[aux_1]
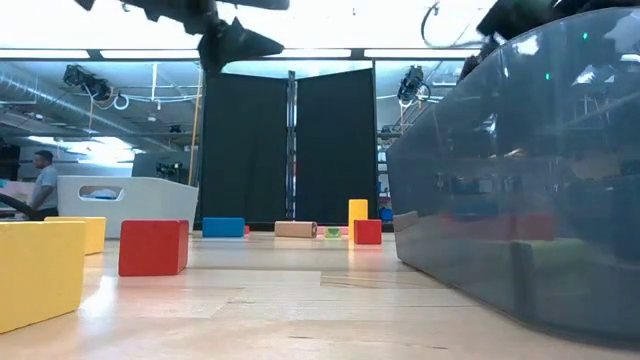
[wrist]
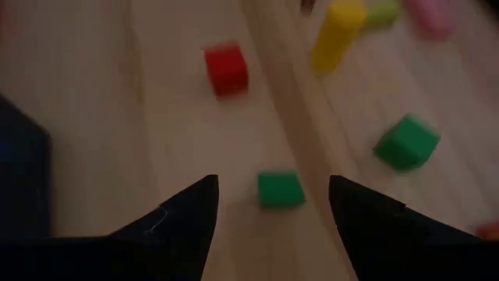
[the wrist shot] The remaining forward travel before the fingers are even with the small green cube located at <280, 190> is 5.4 centimetres.
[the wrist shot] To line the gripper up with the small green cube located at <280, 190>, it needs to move 0.8 centimetres to the right.
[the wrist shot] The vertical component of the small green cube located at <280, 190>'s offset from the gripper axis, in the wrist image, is 3.5 centimetres down.
